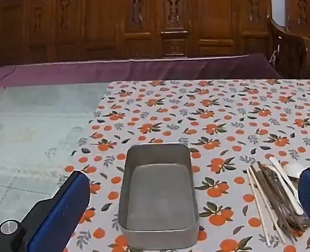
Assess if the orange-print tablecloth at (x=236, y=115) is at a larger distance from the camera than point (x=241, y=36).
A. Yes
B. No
B.
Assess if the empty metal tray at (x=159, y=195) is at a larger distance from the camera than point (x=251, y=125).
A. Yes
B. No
B.
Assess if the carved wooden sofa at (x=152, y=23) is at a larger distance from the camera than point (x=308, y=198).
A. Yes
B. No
A.
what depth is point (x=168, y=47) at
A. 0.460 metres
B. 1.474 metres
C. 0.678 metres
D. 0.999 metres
B.
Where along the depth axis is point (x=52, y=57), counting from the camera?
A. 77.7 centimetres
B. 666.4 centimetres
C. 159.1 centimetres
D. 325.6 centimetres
C.
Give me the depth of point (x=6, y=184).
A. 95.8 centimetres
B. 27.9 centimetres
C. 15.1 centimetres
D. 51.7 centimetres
D.
